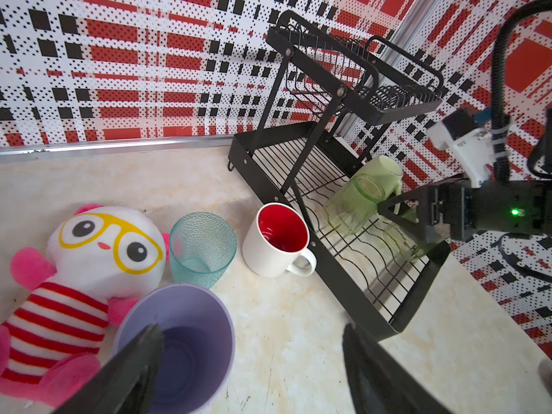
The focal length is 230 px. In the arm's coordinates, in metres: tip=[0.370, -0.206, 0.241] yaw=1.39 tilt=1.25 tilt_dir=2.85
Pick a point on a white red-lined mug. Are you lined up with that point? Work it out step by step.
White red-lined mug: pixel (262, 245)
Where the gripper would land if lowered vertically: (202, 387)
Gap right in the image ≈ 0.066 m
Gap up in the image ≈ 0.157 m
Image right, in the arm's axes = (cos(yaw), sin(yaw)) = (cos(1.39), sin(1.39)) = (0.180, 0.984)
Image up, in the arm's axes = (-sin(yaw), cos(yaw)) = (-0.984, 0.180)
Move = gap right · image right + gap up · image up = 0.066 · (0.180, 0.984) + 0.157 · (-0.984, 0.180) = (-0.143, 0.093) m
New position = tip + move = (0.370, -0.206) + (-0.143, 0.093) = (0.227, -0.113) m
Distance to move = √((-0.143)² + 0.093²) = 0.171 m
Lined up (within 0.02 m)? 0.171 ≥ 0.02, so no
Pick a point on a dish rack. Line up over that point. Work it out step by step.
Dish rack: pixel (376, 272)
Where the gripper would land if lowered vertically: (202, 387)
Gap right in the image ≈ 0.326 m
Gap up in the image ≈ 0.192 m
Image right, in the arm's axes = (cos(yaw), sin(yaw)) = (cos(1.39), sin(1.39)) = (0.180, 0.984)
Image up, in the arm's axes = (-sin(yaw), cos(yaw)) = (-0.984, 0.180)
Move = gap right · image right + gap up · image up = 0.326 · (0.180, 0.984) + 0.192 · (-0.984, 0.180) = (-0.130, 0.355) m
New position = tip + move = (0.370, -0.206) + (-0.130, 0.355) = (0.240, 0.149) m
Distance to move = √((-0.130)² + 0.355²) = 0.378 m
Lined up before the move (within 0.02 m)? 0.378 ≥ 0.02, so no
